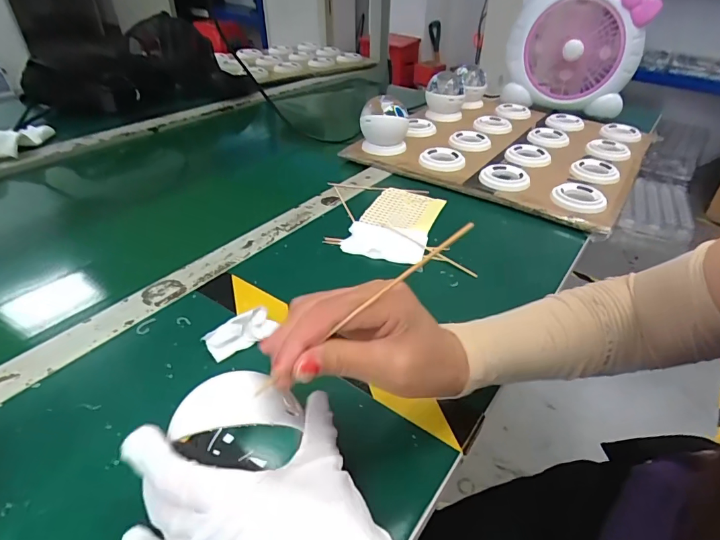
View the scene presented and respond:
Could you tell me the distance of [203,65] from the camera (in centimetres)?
103.8

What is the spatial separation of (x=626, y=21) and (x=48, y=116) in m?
1.22

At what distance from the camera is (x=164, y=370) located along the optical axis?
0.37m

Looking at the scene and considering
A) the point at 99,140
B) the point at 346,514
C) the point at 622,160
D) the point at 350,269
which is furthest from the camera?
the point at 99,140

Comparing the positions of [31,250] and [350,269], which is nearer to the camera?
[350,269]

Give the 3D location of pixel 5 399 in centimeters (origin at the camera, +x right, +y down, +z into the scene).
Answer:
(-26.7, 9.8, 35.1)

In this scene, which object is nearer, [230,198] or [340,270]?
[340,270]

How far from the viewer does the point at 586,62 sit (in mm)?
957

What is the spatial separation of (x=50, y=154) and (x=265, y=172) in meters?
0.37

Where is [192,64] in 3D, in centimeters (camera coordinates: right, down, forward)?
(-38.5, -47.6, 104.4)

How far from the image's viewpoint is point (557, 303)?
330 mm

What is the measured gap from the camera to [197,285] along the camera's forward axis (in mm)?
462

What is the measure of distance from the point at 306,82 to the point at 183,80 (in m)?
0.31

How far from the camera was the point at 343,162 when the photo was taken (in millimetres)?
744

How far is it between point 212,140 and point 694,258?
870mm

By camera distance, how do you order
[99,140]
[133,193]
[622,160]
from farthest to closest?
[133,193] → [99,140] → [622,160]

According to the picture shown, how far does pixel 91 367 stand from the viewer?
1.217 ft

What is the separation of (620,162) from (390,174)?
15.67 inches

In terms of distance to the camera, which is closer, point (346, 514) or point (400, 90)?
point (346, 514)

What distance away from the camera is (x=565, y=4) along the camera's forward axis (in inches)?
37.84

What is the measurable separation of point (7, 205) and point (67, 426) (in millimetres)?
609

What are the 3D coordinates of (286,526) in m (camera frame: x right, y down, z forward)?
(-0.035, 0.124, 0.215)

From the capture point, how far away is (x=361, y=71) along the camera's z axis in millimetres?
1403
